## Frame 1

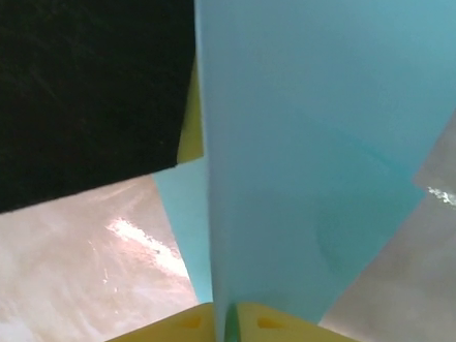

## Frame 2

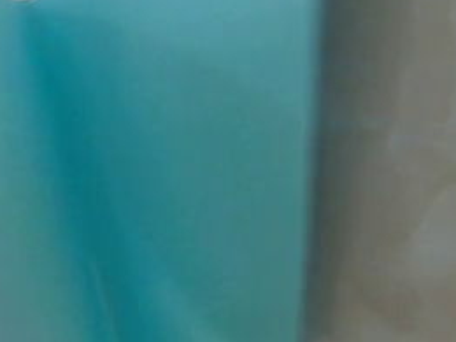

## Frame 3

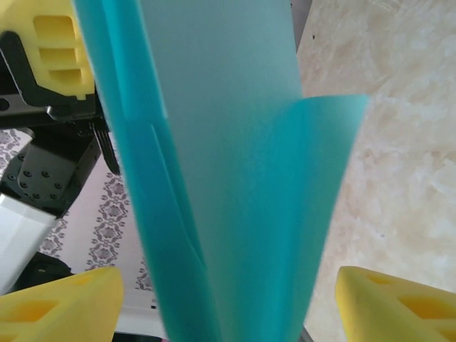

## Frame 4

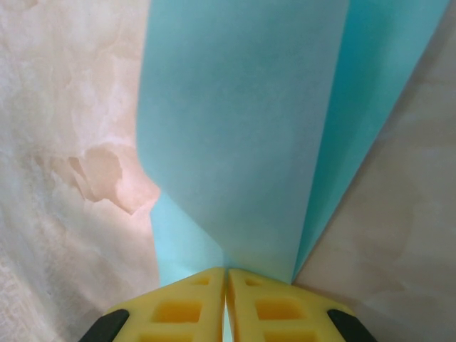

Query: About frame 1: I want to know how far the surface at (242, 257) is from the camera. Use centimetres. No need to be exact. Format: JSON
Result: {"answer_cm": 11}
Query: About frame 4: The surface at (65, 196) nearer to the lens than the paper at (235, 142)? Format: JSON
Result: {"answer": false}
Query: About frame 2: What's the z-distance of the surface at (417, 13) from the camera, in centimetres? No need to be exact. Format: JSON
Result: {"answer_cm": 9}
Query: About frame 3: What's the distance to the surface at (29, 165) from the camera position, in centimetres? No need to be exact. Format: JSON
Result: {"answer_cm": 22}
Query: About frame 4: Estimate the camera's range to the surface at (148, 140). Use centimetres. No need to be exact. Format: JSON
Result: {"answer_cm": 10}
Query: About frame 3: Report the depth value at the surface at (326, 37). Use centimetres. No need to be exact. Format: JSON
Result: {"answer_cm": 56}
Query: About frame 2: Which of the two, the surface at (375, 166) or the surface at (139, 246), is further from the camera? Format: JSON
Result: {"answer": "surface at (139, 246)"}
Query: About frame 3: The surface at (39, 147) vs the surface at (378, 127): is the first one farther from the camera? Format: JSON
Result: {"answer": false}
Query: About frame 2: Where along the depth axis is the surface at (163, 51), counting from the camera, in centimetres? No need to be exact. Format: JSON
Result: {"answer_cm": 12}
